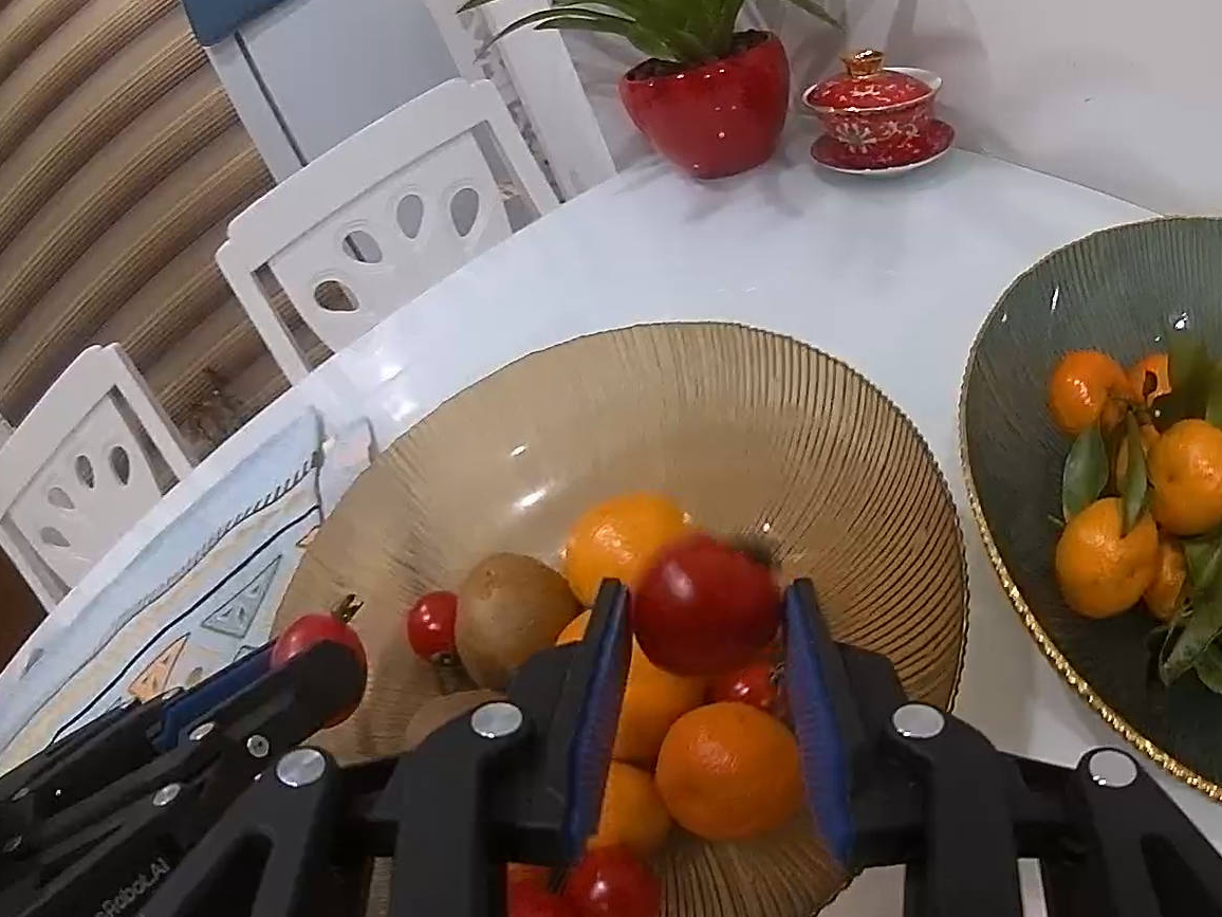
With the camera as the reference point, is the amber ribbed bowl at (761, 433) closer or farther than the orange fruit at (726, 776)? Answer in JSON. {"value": "farther"}
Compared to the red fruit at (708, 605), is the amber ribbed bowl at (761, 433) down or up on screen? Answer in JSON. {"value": "up"}
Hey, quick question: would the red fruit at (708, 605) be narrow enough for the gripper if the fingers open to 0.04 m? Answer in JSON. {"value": true}
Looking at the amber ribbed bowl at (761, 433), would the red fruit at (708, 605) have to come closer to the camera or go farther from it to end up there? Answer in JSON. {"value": "farther"}
